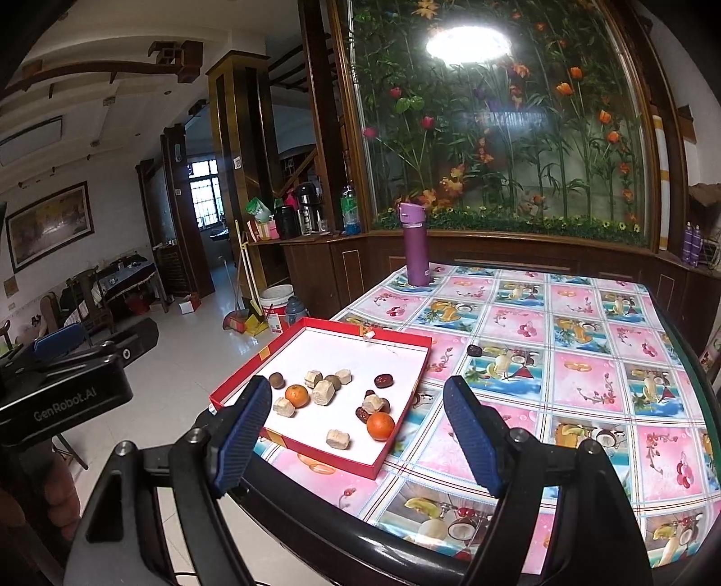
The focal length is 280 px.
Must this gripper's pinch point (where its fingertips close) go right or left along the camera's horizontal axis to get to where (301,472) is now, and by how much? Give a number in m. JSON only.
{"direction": "left", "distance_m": 0.064}

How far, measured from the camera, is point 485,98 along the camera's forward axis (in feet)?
3.428

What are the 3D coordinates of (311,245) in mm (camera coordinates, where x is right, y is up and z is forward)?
(-293, 382, 1744)

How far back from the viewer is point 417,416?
13.06 inches

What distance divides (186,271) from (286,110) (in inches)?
119.38

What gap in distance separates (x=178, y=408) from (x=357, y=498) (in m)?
1.686

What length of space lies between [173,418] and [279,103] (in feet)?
14.368

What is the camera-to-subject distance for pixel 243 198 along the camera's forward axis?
2015 mm

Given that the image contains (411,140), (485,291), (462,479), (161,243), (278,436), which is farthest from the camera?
(161,243)

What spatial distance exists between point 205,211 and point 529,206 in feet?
18.513

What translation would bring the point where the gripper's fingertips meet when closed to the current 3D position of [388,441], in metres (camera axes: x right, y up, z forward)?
(0.033, -0.111, 0.143)

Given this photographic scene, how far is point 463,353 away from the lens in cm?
43.9

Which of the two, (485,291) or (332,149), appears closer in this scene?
(485,291)

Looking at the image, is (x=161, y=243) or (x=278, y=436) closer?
(x=278, y=436)

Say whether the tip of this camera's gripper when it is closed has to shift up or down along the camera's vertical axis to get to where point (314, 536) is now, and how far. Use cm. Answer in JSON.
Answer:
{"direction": "down", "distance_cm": 18.3}

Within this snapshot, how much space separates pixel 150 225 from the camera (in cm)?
363.6

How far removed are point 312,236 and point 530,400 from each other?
171.9 centimetres

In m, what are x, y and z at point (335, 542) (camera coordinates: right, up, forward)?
(-0.020, -0.218, 0.184)

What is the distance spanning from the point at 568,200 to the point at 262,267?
7.377 feet

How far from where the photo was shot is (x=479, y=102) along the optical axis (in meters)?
1.071

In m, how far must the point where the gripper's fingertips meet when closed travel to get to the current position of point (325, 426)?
0.234

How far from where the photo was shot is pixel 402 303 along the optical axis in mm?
655

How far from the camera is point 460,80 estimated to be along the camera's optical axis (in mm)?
1055

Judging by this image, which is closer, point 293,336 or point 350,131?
point 293,336

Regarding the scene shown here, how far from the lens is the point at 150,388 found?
1.582 m

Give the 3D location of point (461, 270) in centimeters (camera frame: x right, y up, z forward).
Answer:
(31.2, 10.4, 78.9)

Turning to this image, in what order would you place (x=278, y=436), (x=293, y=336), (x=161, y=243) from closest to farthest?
(x=278, y=436), (x=293, y=336), (x=161, y=243)
